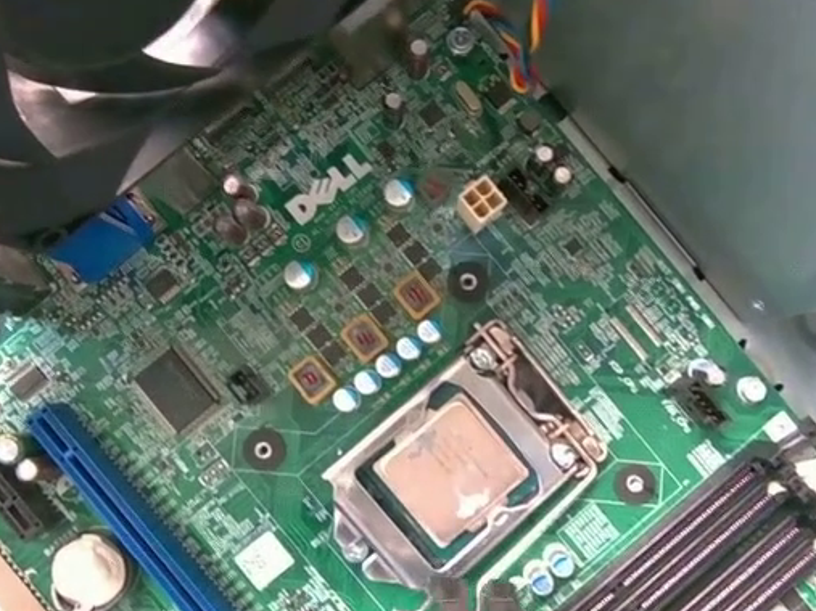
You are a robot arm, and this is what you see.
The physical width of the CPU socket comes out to 45 mm.
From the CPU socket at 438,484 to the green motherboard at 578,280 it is 70 mm.
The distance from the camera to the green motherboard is 182 mm.
